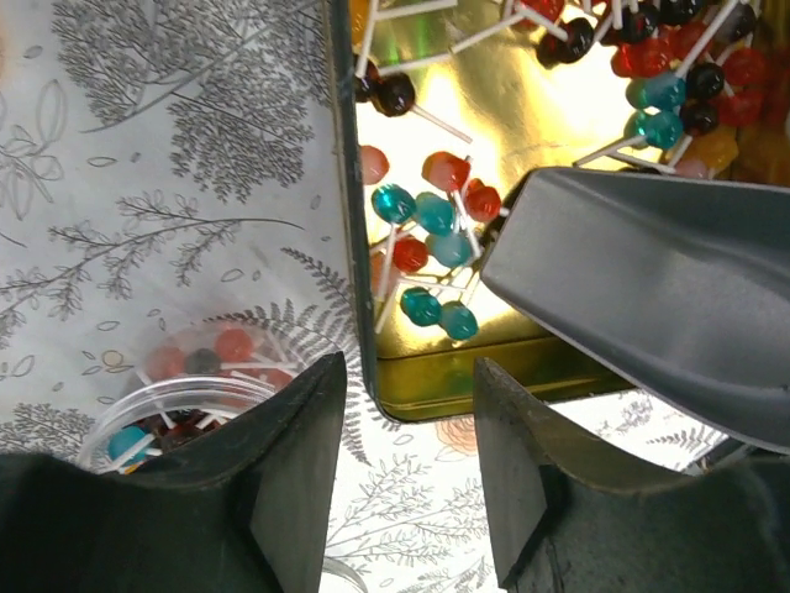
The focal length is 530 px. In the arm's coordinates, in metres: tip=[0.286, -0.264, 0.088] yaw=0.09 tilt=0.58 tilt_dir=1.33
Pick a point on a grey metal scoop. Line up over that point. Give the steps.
Grey metal scoop: pixel (644, 262)
Going straight down, the gripper lands at: (371, 293)
Error right in the picture ≈ 0.095 m
Error up in the picture ≈ 0.018 m
Picture right, in the arm's axes = (cos(yaw), sin(yaw)) = (cos(0.09), sin(0.09)) = (0.996, 0.090)
Picture up, in the arm's axes = (-sin(yaw), cos(yaw)) = (-0.090, 0.996)
Move = error right · picture right + error up · picture up = 0.095 · (0.996, 0.090) + 0.018 · (-0.090, 0.996) = (0.093, 0.026) m
Goal = tip + move = (0.286, -0.264) + (0.093, 0.026) = (0.379, -0.238) m
Distance to move = √(0.093² + 0.026²) = 0.097 m
Lined up before the move (within 0.02 m)? 0.097 ≥ 0.02, so no
